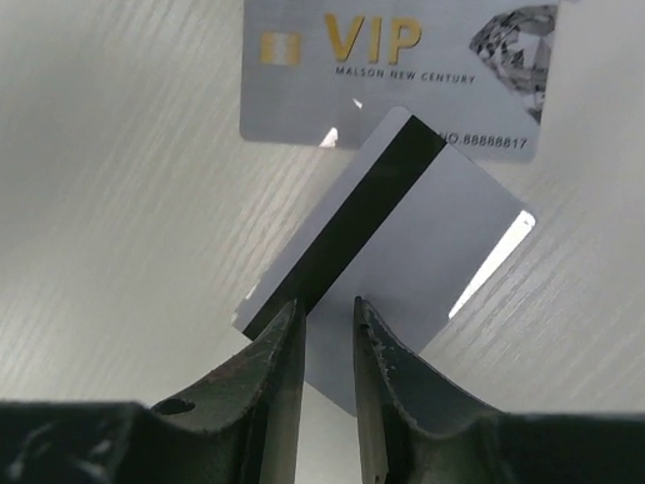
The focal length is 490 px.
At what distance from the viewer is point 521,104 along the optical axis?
0.437 feet

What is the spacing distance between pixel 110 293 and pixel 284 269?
0.191ft

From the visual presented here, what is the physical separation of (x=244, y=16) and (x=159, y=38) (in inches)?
1.01

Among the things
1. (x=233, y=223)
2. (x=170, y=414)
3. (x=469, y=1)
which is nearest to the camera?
(x=170, y=414)

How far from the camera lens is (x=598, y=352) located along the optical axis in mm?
145

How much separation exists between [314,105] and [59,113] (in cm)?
7.8

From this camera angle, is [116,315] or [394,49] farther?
[116,315]

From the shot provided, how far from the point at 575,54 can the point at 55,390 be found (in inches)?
7.66

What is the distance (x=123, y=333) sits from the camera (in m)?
0.163

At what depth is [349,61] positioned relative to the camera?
0.137 meters

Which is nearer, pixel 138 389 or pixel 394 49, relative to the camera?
pixel 394 49

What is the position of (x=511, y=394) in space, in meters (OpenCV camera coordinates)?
(0.060, 0.048, 0.151)

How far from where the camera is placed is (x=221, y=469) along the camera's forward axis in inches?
1.90

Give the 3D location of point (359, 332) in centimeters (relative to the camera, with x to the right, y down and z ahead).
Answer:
(0.9, 2.2, 11.7)

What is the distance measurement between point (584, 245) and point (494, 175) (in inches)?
1.33

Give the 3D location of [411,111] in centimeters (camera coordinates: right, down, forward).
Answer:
(2.5, -3.7, 13.7)

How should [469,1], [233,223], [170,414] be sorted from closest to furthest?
[170,414], [469,1], [233,223]

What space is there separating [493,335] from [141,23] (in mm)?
138

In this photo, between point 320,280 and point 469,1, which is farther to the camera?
point 320,280

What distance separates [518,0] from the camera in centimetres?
12.8

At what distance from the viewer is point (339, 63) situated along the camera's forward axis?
0.137 meters

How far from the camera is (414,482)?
50 millimetres

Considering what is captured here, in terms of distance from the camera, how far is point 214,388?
0.083m
